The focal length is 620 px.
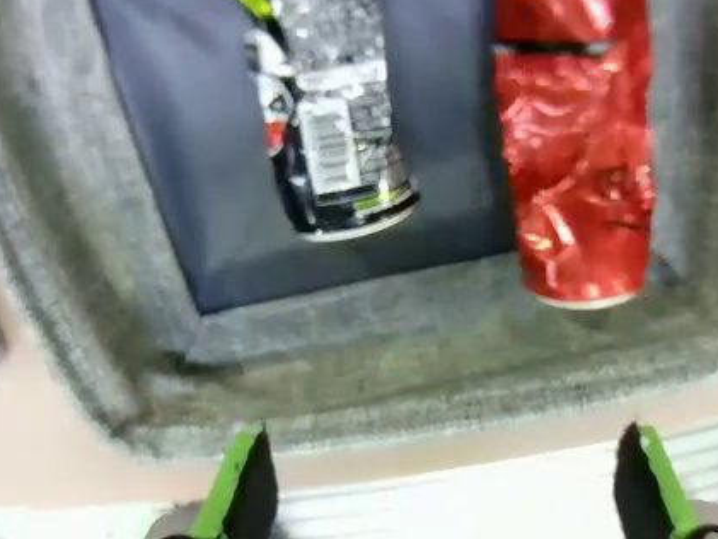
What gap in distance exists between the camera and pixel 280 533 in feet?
1.953

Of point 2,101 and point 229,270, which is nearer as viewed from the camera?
point 2,101

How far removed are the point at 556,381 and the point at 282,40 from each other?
0.531ft

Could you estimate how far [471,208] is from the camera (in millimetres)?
267

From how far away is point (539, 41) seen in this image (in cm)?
19.2

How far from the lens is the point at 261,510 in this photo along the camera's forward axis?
125 millimetres

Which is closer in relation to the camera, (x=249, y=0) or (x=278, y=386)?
(x=249, y=0)

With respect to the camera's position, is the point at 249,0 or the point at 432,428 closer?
the point at 249,0

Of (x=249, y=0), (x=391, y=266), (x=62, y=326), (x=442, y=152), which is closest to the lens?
(x=249, y=0)

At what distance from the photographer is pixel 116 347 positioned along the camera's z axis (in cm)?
26.2

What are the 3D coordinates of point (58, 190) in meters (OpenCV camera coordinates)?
(-0.126, -0.033, 0.242)

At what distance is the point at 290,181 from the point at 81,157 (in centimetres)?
10.0

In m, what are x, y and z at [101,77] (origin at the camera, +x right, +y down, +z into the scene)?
(-0.108, -0.080, 0.237)

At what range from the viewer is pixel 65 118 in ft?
0.788

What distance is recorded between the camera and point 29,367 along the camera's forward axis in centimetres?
32.3

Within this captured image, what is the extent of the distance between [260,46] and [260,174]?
6.7 cm

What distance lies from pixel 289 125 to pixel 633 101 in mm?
122

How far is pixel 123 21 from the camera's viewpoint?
0.229 meters

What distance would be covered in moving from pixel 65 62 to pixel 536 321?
23.7 centimetres

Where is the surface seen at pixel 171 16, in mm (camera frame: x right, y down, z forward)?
(-76, -101, 229)

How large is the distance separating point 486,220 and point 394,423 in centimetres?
9.7

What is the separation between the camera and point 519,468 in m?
0.537

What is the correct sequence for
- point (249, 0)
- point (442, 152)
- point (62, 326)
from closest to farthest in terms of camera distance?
point (249, 0)
point (62, 326)
point (442, 152)
